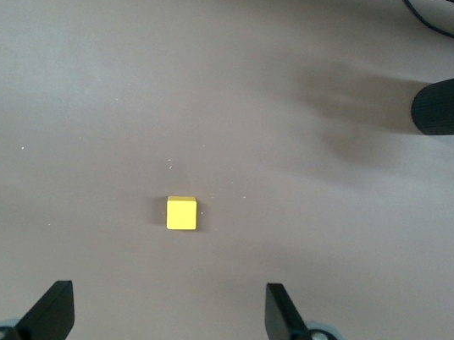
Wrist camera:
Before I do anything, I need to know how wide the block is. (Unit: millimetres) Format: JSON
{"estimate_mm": 49}
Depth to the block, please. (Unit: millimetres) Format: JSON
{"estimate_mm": 556}
